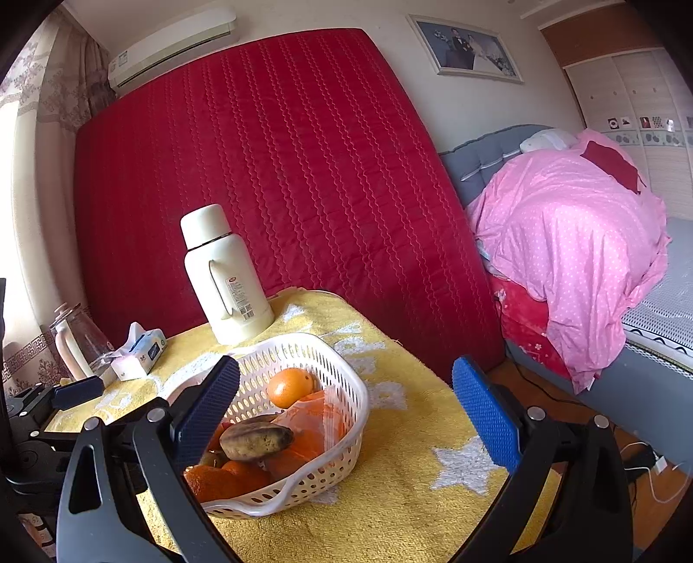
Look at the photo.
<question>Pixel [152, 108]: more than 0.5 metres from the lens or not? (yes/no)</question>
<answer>Yes</answer>
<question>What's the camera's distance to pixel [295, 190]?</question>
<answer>0.973 metres</answer>
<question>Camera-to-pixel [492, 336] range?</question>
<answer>1.067 metres</answer>
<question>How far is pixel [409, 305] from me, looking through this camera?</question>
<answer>1.018 metres</answer>
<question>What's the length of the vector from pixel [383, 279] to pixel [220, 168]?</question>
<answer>0.790 metres</answer>
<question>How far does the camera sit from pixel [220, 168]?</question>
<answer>0.924 metres</answer>
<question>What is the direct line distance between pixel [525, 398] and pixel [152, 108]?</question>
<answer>2.141 metres</answer>
